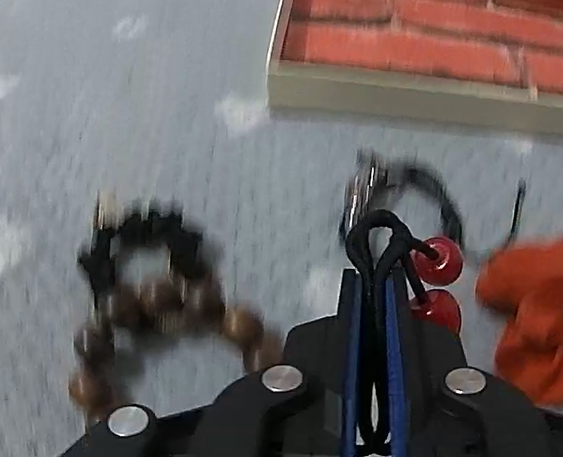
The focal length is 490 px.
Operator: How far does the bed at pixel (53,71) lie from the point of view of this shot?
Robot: 34.9 centimetres
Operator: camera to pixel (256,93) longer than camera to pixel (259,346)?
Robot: yep
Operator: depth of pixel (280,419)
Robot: 7.2 centimetres
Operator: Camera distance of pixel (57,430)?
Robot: 18.8 centimetres
